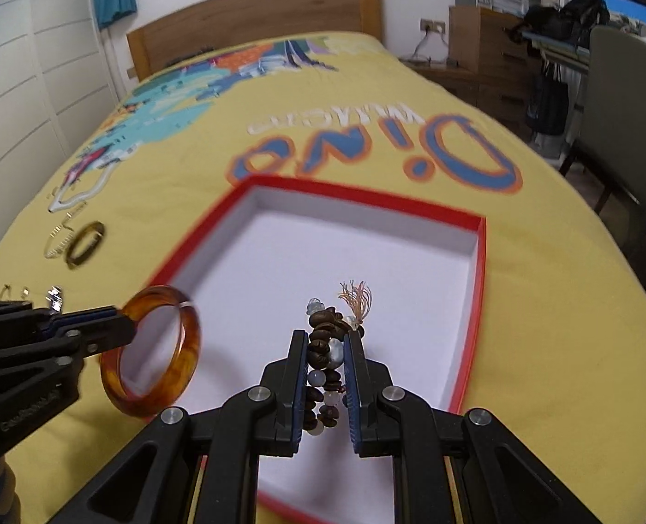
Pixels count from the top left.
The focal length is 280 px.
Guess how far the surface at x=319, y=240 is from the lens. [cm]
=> about 23.5 centimetres
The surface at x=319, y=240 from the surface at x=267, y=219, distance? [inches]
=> about 2.3 inches
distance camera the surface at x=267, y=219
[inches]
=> about 10.3 inches
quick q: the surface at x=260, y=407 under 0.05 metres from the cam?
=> no
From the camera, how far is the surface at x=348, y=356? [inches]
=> about 3.9 inches
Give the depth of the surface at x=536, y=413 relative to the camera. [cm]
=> about 11.8 centimetres
